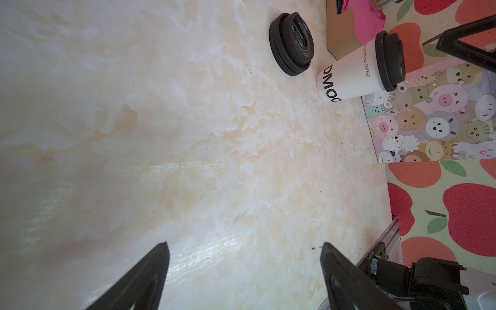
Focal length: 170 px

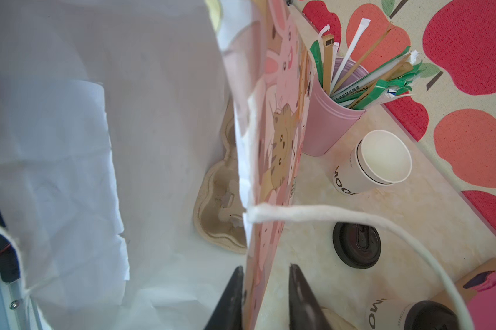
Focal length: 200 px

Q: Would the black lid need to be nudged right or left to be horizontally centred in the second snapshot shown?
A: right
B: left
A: B: left
